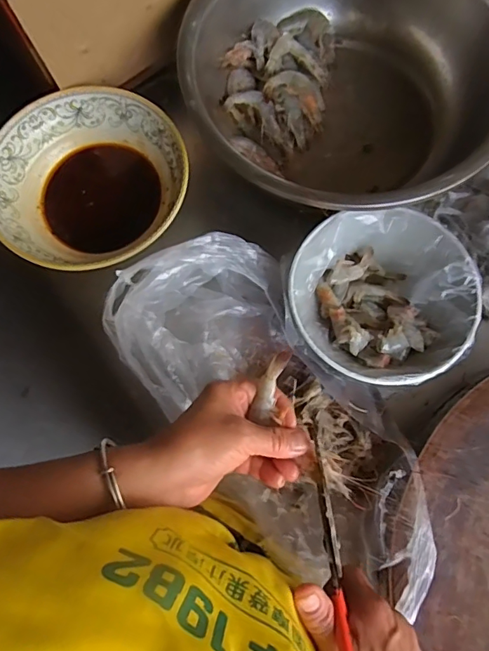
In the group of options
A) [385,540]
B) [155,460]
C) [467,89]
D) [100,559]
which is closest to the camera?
[100,559]

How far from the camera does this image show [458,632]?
394 millimetres

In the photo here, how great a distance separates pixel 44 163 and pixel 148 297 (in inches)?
9.43

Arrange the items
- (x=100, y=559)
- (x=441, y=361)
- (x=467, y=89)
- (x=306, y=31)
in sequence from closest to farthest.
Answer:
(x=100, y=559)
(x=441, y=361)
(x=467, y=89)
(x=306, y=31)

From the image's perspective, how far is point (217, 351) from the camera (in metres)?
0.484

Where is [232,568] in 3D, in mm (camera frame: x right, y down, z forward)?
(-7, 143, 276)

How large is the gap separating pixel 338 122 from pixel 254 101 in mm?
112

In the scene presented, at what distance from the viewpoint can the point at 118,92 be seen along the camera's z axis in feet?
1.805

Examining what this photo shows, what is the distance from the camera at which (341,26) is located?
2.048ft

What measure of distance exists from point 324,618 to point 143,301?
1.029 feet

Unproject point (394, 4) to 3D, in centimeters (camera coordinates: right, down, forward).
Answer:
(18.9, -40.5, 59.5)

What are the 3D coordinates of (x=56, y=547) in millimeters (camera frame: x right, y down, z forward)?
(-89, 105, 224)

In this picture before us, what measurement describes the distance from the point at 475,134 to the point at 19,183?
519 mm

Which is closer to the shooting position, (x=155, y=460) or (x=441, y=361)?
(x=155, y=460)

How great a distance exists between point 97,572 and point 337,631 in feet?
0.572

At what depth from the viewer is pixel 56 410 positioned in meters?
1.300

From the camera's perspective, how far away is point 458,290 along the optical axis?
18.80 inches

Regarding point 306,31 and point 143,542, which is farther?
point 306,31

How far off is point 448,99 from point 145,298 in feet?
1.404

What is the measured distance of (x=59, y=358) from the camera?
50.67 inches

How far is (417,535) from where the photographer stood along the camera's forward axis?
1.318 feet

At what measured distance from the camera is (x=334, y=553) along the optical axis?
336 mm

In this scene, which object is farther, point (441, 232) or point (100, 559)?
point (441, 232)
